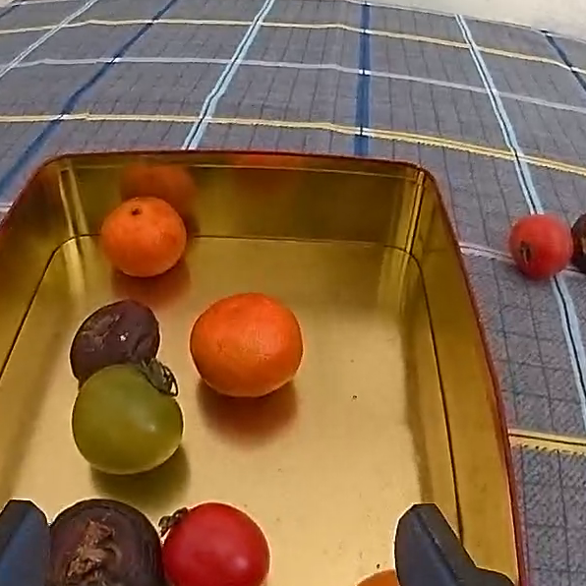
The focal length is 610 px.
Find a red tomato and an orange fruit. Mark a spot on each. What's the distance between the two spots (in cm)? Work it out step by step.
Red tomato: pixel (213, 552), depth ≈ 15.9 cm
Orange fruit: pixel (246, 343), depth ≈ 20.5 cm
Difference across the image ≈ 5.8 cm
Depth difference = 20.5 - 15.9 = 4.6 cm
Total distance = sqrt(difference across the image^2 + depth difference^2) = sqrt(5.8^2 + 4.6^2) = 7.4 cm
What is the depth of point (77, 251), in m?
0.284
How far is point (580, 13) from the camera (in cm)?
74.3
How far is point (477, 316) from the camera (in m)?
0.184
